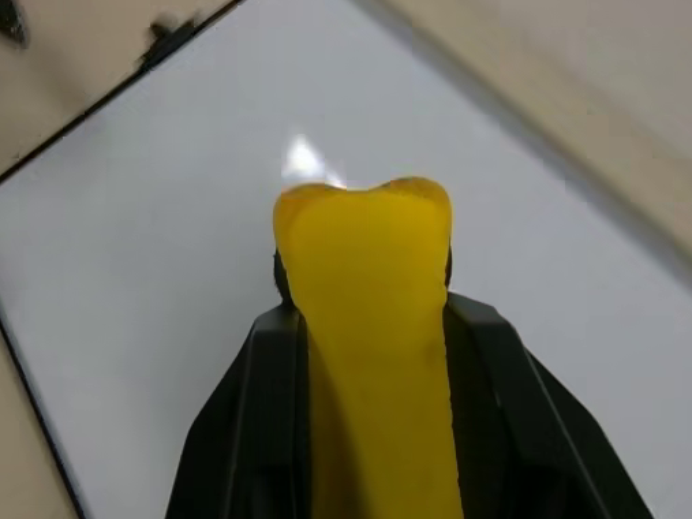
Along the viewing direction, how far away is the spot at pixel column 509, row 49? 20.0cm
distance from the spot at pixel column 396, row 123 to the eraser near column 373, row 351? 12.1cm
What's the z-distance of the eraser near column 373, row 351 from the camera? 9.0cm
